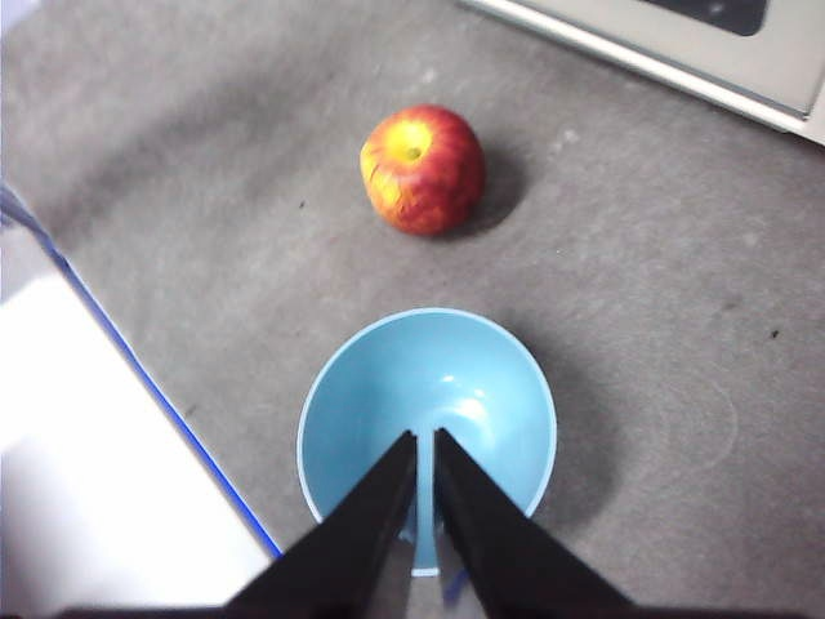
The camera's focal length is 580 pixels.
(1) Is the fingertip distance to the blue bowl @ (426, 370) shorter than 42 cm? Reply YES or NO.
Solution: YES.
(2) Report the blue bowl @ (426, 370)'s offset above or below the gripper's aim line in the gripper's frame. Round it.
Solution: Down 7 cm.
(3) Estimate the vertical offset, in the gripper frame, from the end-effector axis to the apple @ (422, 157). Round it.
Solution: Up 3 cm.
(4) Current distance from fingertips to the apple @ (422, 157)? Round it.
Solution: Roughly 23 cm.
